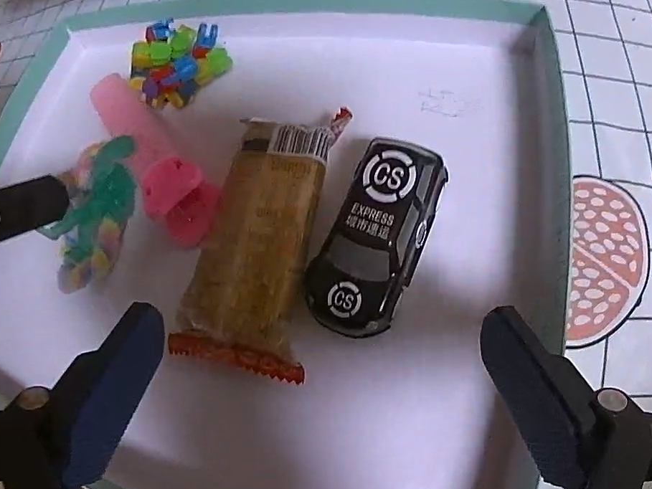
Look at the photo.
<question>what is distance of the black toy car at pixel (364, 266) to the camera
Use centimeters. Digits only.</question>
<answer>14.3</answer>
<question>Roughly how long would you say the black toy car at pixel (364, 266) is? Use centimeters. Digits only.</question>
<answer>7.1</answer>
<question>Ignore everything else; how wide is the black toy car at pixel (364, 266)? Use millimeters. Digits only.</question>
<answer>32</answer>
